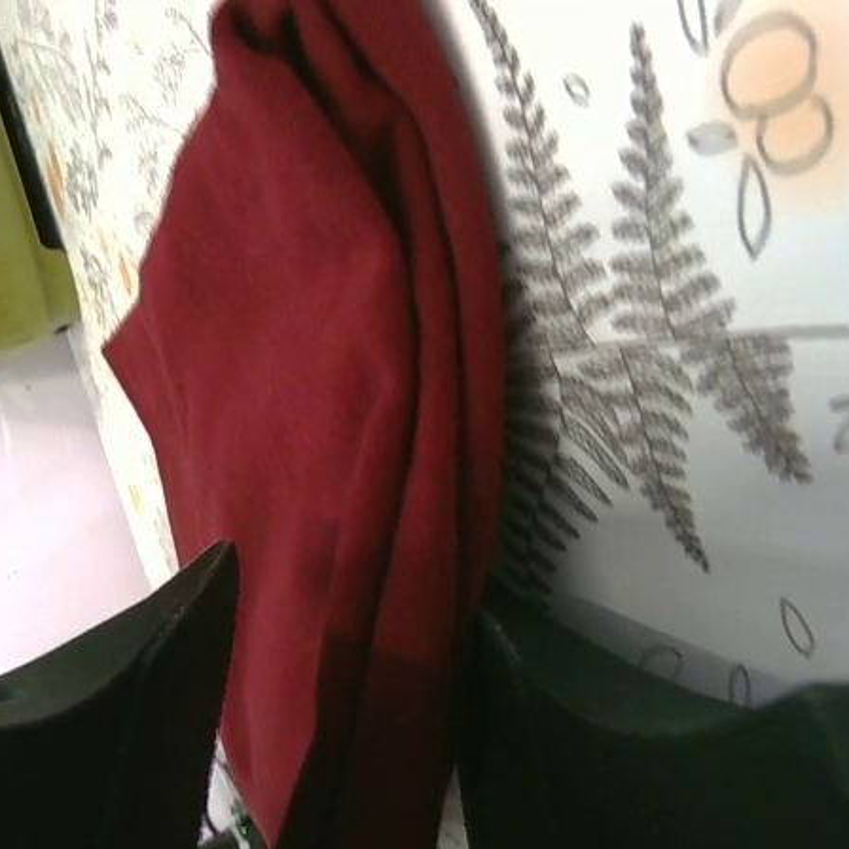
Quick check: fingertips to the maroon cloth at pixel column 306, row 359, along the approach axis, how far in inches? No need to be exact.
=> approx. 1 in
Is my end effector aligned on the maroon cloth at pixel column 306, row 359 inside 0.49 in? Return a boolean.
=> false
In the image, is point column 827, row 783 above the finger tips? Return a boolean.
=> false
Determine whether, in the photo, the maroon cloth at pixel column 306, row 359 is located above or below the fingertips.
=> above
